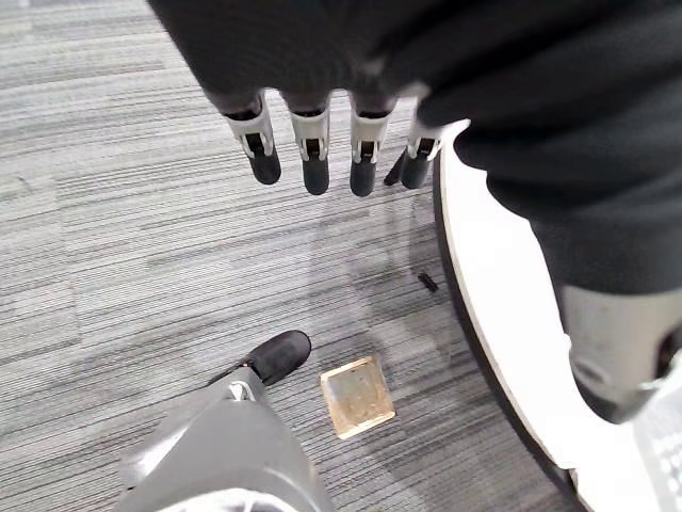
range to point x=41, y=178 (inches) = 23.6
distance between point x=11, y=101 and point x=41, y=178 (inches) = 7.2
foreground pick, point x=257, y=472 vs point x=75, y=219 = point x=257, y=472
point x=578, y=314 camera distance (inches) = 3.3
